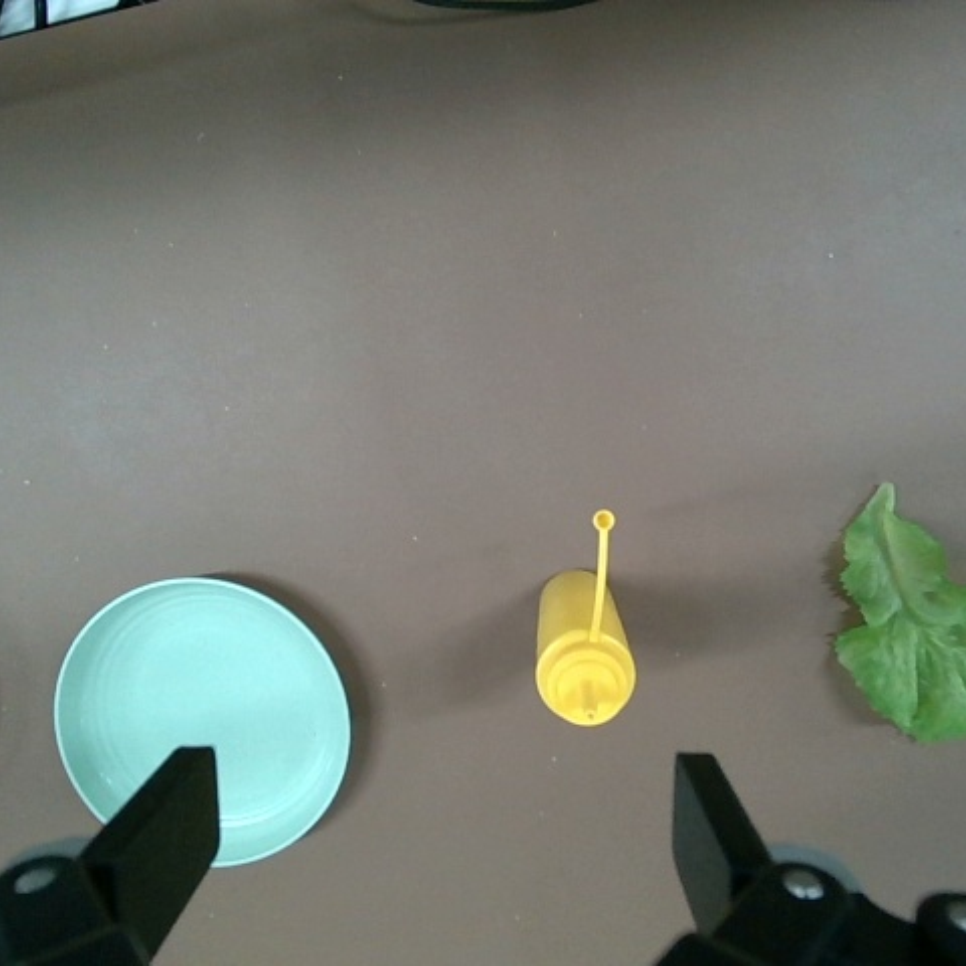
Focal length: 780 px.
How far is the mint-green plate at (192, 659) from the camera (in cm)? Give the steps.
Actual span ≈ 19.7 cm
Edges: (66, 661), (343, 770)
Span in pixels = sqrt((343 - 66)^2 + (770 - 661)^2) = 298 px
Depth = focal length * actual span / span in pixels = 780 * 19.7 / 298 = 51.6 cm
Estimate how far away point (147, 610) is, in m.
0.517
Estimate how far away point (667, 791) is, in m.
0.528
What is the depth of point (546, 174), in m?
0.487
